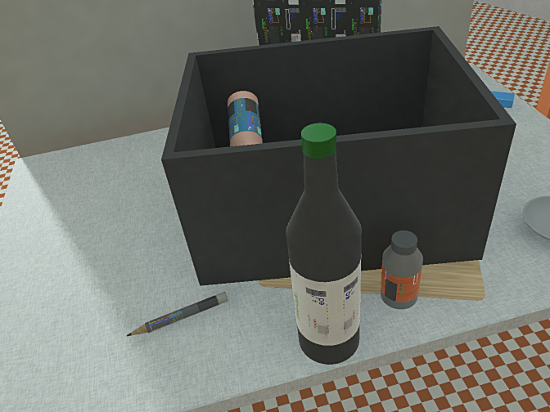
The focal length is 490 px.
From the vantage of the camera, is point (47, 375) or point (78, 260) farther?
point (78, 260)

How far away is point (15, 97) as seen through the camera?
0.99 metres

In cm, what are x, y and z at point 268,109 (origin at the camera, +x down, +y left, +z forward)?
(-16.6, 1.0, 84.0)

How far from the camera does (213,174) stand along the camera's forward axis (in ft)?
1.87

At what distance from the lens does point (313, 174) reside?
1.409 ft

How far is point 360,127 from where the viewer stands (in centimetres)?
86.8

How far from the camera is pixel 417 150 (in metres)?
0.56

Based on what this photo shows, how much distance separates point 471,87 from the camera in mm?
624

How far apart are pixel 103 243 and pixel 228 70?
34.5 centimetres

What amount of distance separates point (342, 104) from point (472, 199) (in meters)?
0.31

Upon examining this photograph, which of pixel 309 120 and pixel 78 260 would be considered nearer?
pixel 78 260

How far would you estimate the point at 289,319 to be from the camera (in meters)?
0.64

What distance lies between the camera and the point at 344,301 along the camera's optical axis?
510 mm

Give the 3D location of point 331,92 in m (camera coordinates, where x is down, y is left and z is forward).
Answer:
(-0.192, -0.095, 0.823)

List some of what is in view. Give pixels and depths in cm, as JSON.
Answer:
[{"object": "bottle", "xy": [244, 119], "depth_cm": 72.3}, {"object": "marker", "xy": [181, 314], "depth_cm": 64.7}]

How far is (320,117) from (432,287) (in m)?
0.36

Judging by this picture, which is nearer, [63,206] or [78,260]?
[78,260]

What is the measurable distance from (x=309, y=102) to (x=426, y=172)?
31.4cm
